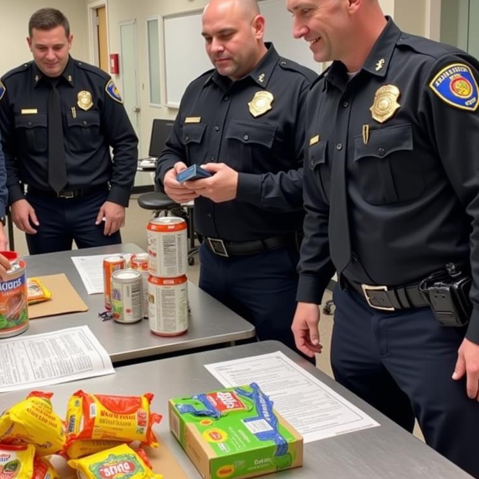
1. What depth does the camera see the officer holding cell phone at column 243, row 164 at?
2.76 m
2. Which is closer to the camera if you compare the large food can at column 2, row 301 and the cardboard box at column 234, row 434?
the cardboard box
